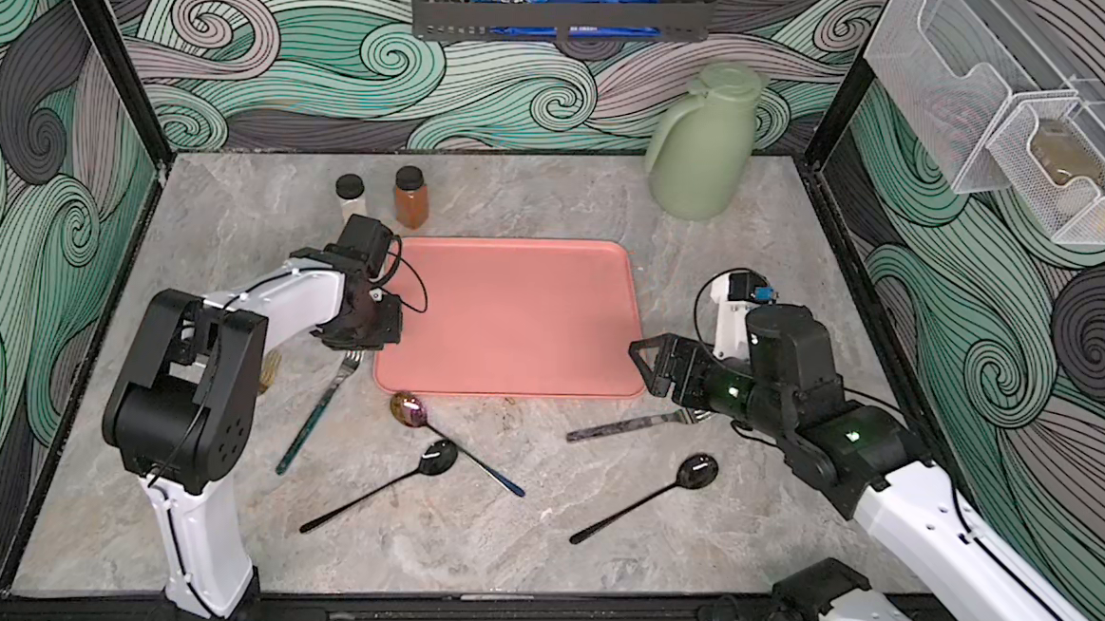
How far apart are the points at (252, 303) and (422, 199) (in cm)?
53.7
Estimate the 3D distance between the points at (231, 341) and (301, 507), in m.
0.423
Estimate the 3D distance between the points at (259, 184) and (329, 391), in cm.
42.2
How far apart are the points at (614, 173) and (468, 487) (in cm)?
60.1
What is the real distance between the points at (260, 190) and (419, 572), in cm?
66.4
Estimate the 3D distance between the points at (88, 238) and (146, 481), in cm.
62.4
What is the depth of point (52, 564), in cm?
80.4
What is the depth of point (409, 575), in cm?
79.9
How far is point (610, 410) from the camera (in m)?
0.930
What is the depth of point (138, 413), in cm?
51.1
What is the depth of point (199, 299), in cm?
55.5
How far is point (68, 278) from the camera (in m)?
0.993
